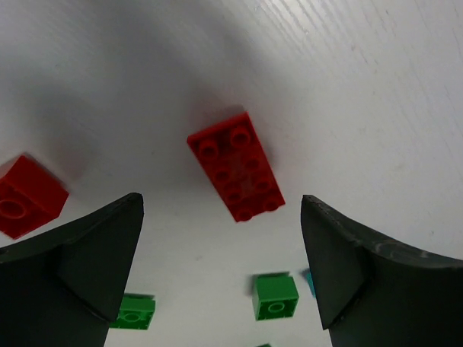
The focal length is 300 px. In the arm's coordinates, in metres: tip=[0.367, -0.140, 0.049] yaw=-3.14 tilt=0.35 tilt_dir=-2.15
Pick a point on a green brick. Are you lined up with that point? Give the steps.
Green brick: at (276, 295)
Spot straight below the gripper: (217, 187)
Error right in the picture: about 0.044 m
Error up in the picture: about -0.113 m
Picture right, in the arm's axes = (cos(yaw), sin(yaw)) = (cos(-3.14), sin(-3.14)) = (-1.000, -0.002)
Picture up, in the arm's axes = (-sin(yaw), cos(yaw)) = (0.002, -1.000)
Move = error right * picture right + error up * picture up = 0.044 * (-1.000, -0.002) + (-0.113) * (0.002, -1.000) = (-0.044, 0.113) m
Goal = tip + move = (0.367, -0.140) + (-0.044, 0.113) = (0.323, -0.027) m
Length of the move = sqrt((-0.044)^2 + 0.113^2) = 0.121 m
Lined up (within 0.02 m)? 0.121 >= 0.02, so no
